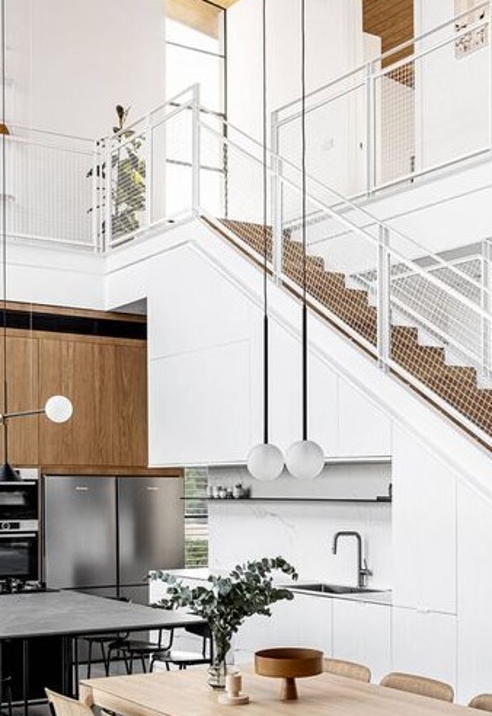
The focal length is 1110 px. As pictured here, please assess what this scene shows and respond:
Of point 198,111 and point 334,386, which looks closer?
point 334,386

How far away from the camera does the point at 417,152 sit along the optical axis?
31.4 ft

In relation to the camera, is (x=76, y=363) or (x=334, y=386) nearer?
(x=334, y=386)

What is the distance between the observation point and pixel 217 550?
9999 millimetres

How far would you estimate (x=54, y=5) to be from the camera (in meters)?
11.9

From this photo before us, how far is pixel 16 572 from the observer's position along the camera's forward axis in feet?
31.9

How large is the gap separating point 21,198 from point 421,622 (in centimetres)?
631

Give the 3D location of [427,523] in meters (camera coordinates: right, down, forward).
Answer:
(1.07, 0.98, 6.50)

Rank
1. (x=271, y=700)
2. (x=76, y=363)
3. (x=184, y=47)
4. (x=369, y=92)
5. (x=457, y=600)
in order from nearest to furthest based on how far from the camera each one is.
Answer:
1. (x=271, y=700)
2. (x=457, y=600)
3. (x=369, y=92)
4. (x=76, y=363)
5. (x=184, y=47)

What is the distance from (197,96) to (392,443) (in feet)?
12.6

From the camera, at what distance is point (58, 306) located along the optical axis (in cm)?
1014

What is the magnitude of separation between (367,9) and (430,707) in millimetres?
8706

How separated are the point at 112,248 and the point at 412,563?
4.96 metres

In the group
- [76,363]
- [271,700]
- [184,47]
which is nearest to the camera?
[271,700]

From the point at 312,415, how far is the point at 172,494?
3.52 meters

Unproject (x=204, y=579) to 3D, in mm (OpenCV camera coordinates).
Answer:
(-338, 1800, 8963)

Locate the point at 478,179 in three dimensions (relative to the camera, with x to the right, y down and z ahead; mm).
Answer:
(1497, -1146, 7224)

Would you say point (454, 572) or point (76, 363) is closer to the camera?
point (454, 572)

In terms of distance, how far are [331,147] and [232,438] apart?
368 centimetres

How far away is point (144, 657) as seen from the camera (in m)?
7.45

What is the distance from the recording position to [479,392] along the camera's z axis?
692cm

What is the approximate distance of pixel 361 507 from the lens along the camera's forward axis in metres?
8.19

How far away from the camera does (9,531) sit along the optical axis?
967 cm
